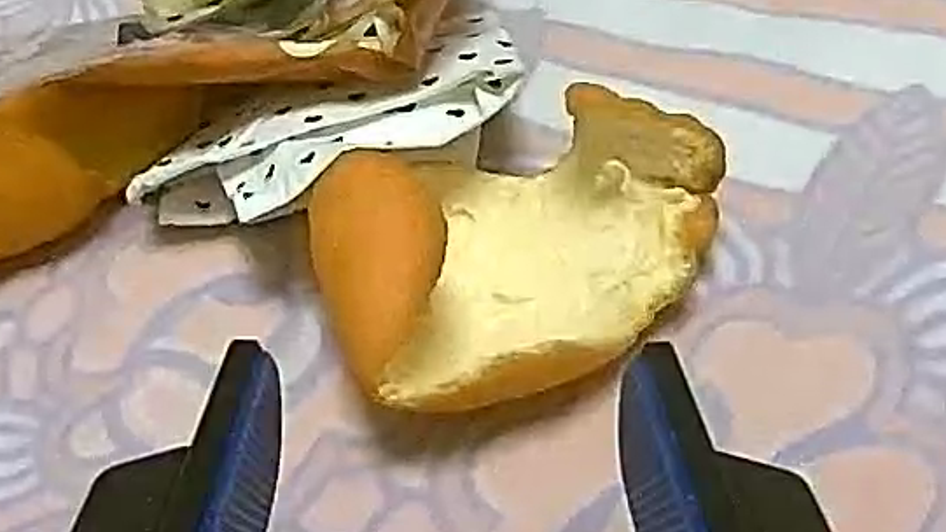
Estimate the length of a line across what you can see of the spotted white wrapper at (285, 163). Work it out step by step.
Physical size ≈ 8.8 cm
Edge pixels: (155, 220), (527, 60)
Size in the image = √((527 - 155)² + (220 - 60)²) = 405 px
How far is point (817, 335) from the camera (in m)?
0.18
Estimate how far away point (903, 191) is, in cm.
19.8
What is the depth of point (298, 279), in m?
0.22
